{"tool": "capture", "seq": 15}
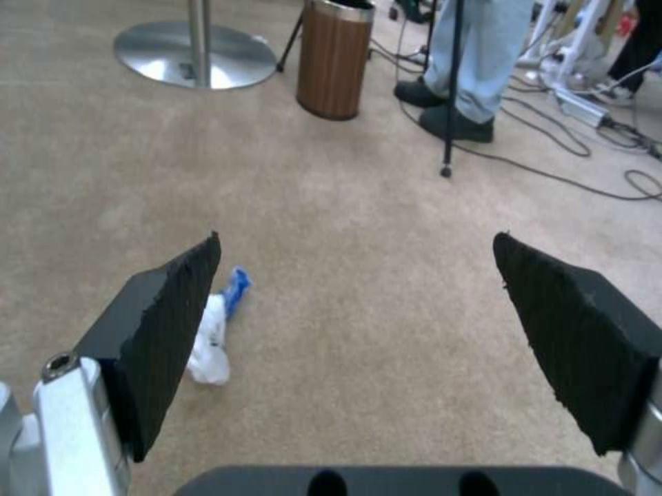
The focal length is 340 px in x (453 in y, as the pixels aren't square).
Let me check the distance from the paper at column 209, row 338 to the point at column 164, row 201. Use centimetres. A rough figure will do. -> 36cm
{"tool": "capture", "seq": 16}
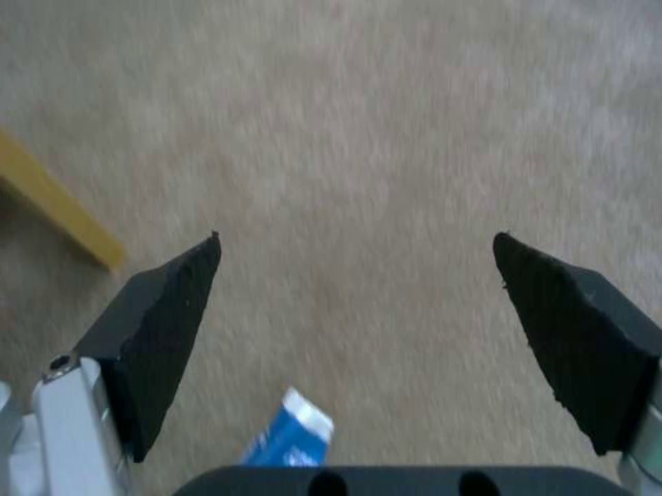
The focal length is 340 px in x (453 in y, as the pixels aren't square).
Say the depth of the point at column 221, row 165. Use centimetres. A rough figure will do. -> 55cm
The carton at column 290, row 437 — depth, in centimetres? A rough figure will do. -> 35cm
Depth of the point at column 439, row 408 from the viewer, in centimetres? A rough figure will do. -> 39cm
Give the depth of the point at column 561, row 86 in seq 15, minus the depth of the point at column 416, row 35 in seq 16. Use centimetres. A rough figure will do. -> 124cm
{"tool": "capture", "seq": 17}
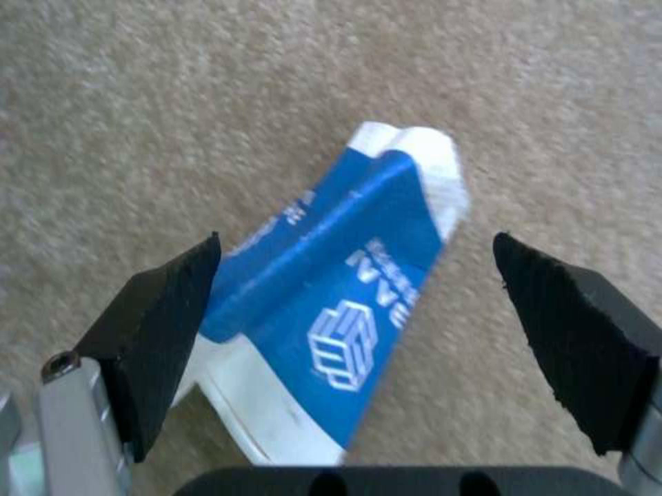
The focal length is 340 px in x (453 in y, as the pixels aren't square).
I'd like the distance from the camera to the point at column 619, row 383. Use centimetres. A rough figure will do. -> 8cm
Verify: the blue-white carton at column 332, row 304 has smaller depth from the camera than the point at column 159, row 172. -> yes
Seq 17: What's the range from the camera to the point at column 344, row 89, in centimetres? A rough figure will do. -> 20cm
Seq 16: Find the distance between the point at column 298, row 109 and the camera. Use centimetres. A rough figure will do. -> 58cm
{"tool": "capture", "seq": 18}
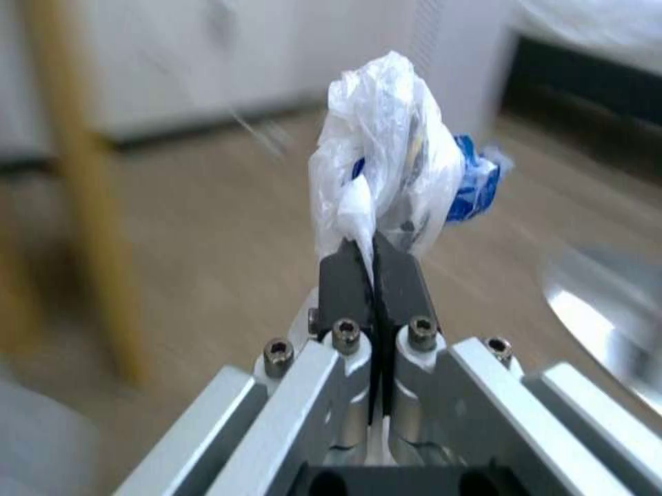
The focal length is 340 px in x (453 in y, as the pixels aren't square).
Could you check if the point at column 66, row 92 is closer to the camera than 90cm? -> yes
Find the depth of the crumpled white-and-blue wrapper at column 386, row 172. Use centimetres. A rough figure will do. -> 15cm
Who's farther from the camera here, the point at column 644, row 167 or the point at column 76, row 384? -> the point at column 644, row 167
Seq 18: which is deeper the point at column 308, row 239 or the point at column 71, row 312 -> the point at column 308, row 239
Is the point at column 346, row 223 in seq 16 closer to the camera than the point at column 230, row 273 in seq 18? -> yes
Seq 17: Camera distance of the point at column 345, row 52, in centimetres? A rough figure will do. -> 20cm
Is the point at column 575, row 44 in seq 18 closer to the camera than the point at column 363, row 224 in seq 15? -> no
